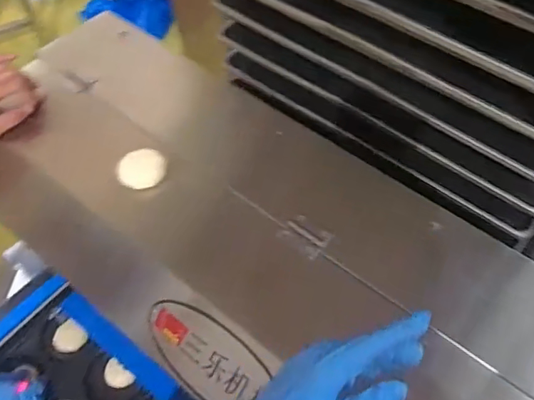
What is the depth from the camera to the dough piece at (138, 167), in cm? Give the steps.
Edges: (115, 169), (167, 169)
Physical size parallel to the image plane: about 6.6 cm
Size in pixels = 167 - 115 = 52 px
Focal length: about 500 px
Depth = focal length * physical size / size in pixels = 500 * 6.6 / 52 = 63.5 cm
